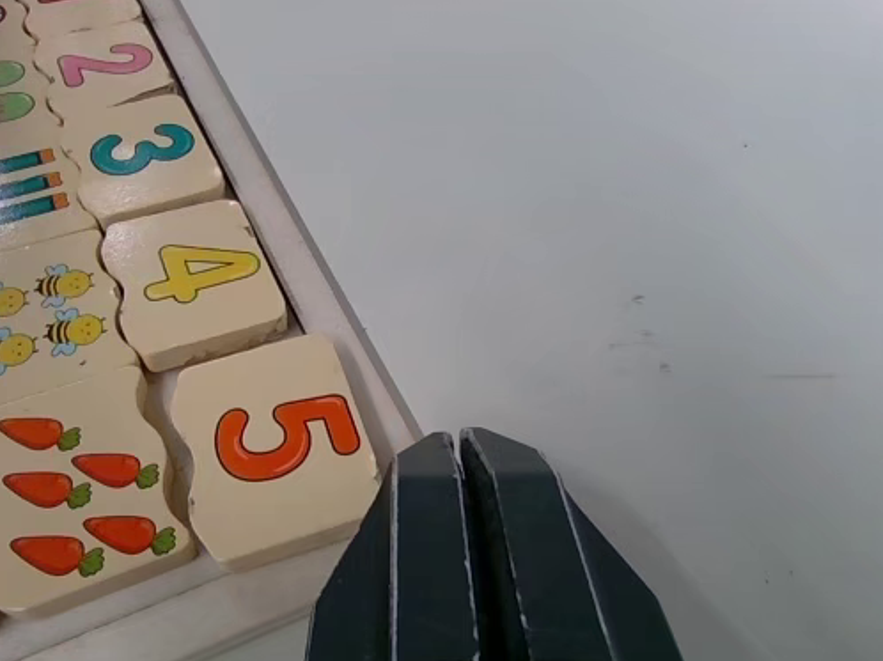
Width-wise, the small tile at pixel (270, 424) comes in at 2.7 centimeters.
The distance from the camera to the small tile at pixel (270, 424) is 11.1 centimeters.
